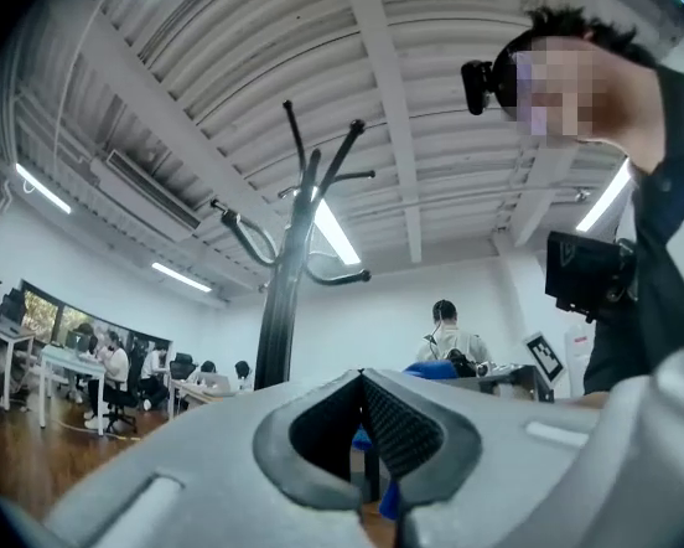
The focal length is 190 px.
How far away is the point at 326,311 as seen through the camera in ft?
11.10

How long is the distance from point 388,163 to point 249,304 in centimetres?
407.1

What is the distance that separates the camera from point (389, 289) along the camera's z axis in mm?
3067

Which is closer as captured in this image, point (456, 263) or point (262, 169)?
point (262, 169)

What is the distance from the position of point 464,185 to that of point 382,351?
9.052 ft

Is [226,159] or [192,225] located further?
[192,225]

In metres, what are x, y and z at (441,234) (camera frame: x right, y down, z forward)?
(1.727, -0.697, 2.961)

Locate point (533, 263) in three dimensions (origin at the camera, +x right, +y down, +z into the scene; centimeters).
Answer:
(296.5, -19.3, 207.4)

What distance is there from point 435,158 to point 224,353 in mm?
5497

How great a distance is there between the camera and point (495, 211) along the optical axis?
8.159 feet

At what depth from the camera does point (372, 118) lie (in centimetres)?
153.3

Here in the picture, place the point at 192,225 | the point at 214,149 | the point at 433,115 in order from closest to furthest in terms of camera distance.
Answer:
1. the point at 433,115
2. the point at 214,149
3. the point at 192,225

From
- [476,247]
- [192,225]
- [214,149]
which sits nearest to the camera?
[214,149]

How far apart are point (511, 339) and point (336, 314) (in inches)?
112.58

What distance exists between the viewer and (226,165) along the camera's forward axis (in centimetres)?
184.7

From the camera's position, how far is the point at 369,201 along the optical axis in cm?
253.0

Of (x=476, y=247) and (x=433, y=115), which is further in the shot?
(x=476, y=247)

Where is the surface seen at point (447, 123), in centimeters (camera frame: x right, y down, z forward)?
(106.9, -160.1, 147.5)

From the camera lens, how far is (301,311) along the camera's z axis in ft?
11.76

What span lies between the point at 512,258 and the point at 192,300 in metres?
6.91

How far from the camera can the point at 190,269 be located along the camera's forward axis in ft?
12.34

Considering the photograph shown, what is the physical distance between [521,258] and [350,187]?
2834mm

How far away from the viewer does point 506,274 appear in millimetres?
2293
